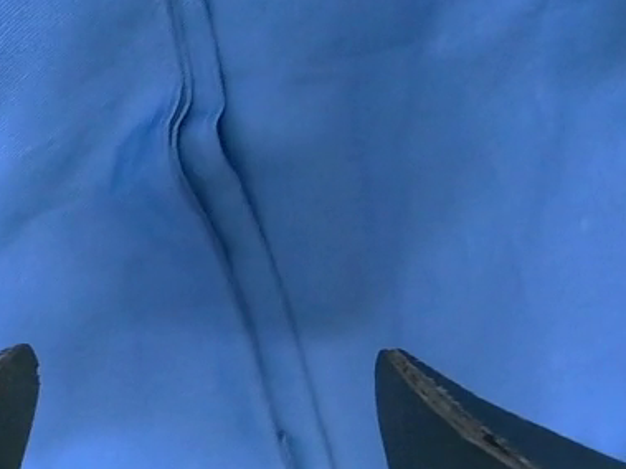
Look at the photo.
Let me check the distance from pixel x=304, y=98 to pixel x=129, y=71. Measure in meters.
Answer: 0.051 meters
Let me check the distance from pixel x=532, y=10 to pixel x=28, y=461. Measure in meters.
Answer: 0.220 meters
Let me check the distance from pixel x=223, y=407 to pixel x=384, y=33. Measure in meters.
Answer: 0.125 meters
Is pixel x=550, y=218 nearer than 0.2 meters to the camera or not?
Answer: no
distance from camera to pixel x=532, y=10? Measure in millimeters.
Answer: The depth is 228 millimeters.
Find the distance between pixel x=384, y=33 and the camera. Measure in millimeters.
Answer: Around 201 millimeters.
